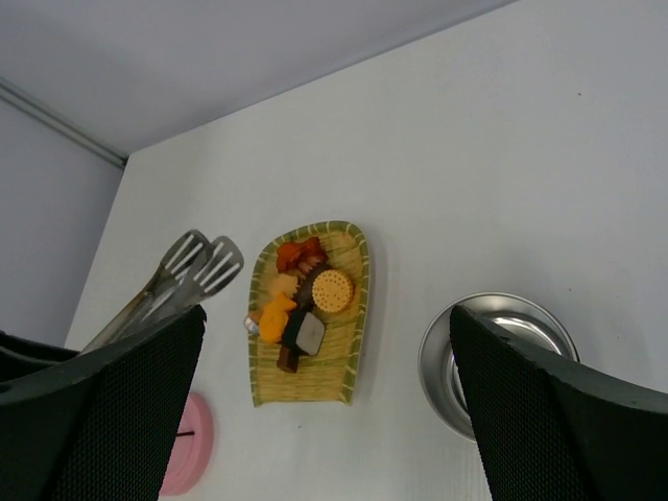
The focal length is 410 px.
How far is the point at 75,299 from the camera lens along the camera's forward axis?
0.868 meters

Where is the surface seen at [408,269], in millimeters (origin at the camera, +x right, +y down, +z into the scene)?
(83, 18, 454)

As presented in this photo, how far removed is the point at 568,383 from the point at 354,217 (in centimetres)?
45.1

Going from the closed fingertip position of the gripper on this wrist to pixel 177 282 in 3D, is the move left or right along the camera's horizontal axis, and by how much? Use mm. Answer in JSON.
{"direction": "left", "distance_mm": 131}

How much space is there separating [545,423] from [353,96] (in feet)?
1.964

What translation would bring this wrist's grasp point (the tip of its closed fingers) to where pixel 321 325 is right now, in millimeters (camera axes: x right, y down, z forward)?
(-10, 60, 312)

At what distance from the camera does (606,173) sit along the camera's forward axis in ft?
1.255

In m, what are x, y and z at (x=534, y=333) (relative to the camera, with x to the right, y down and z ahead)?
(0.173, 0.068, 0.349)

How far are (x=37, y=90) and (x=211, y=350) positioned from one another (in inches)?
26.13

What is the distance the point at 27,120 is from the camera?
83.0 cm

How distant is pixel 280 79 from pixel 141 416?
2.350 ft

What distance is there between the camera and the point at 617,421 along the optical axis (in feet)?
0.205

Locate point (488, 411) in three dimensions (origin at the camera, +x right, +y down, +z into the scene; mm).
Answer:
(43, 44, 113)

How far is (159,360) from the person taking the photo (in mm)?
111

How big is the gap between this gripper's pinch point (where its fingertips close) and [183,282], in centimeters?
23.9

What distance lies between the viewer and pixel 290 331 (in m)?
0.440

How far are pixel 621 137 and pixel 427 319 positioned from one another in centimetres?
25.7

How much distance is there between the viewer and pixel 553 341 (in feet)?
1.110

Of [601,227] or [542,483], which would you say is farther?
[601,227]

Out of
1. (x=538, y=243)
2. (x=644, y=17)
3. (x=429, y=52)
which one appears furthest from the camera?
(x=429, y=52)

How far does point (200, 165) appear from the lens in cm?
76.5

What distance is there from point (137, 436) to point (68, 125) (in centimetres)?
100.2

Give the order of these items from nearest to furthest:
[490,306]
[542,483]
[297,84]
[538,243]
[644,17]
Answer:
[542,483]
[490,306]
[538,243]
[644,17]
[297,84]

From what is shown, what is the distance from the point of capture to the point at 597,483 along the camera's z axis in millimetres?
68

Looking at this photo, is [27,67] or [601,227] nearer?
[601,227]

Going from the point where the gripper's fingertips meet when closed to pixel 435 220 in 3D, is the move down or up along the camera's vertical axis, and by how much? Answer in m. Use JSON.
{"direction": "up", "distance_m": 0.058}

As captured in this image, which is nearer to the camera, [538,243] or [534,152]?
[538,243]
